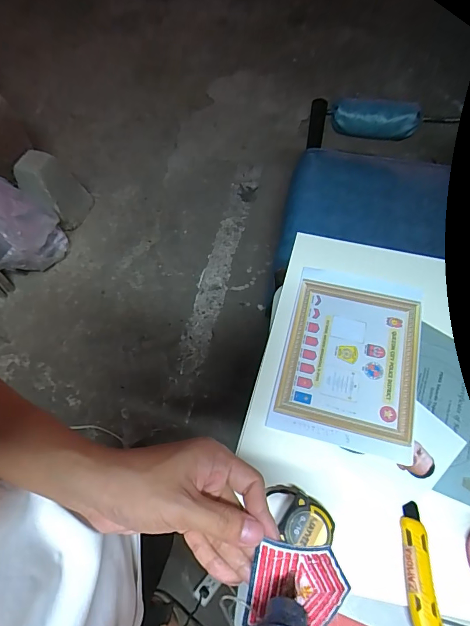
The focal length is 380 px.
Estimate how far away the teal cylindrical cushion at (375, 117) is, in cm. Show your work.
Endpoints: (330, 116), (420, 122)
Actual size ~ 28.0 cm
Size in the image = sqrt((420 - 330)**2 + (122 - 116)**2) = 90 px
Depth = focal length * actual size / size in the image = 380 * 28.0 / 90 = 118.2 cm
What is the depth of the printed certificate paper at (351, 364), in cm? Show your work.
Endpoints: (370, 292), (340, 429)
Actual size ~ 23.0 cm
Size in the image = sqrt((370 - 340)**2 + (429 - 292)**2) = 140 px
Depth = focal length * actual size / size in the image = 380 * 23.0 / 140 = 62.4 cm
